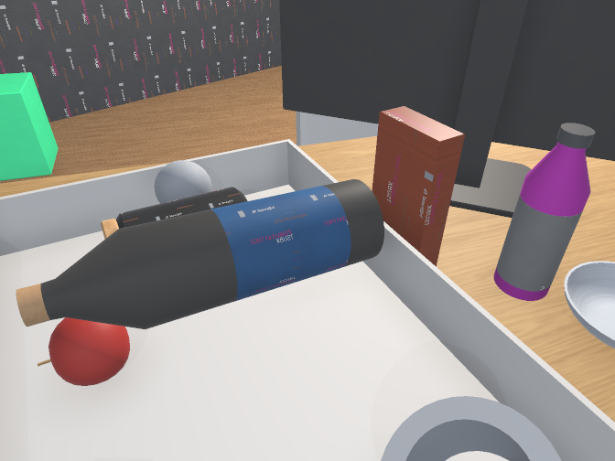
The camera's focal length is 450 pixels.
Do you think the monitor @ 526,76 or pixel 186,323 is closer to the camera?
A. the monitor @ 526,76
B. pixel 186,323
B

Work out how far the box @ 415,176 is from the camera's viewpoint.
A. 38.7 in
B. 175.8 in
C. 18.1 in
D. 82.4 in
C

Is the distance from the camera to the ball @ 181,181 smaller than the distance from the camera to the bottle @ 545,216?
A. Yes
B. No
B

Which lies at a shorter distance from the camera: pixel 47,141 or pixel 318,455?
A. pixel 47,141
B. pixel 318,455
B

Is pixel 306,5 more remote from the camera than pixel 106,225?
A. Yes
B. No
A

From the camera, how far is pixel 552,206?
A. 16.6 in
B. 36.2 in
A

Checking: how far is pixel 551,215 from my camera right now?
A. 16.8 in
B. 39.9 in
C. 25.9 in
A

